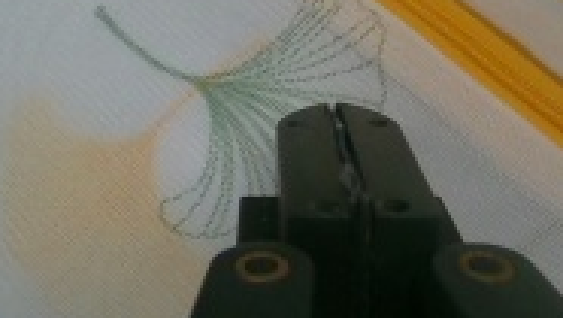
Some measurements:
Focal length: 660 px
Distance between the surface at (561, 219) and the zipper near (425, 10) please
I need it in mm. 44
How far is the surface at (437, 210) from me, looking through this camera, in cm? 7.7
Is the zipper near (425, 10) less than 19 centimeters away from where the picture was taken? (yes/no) Yes
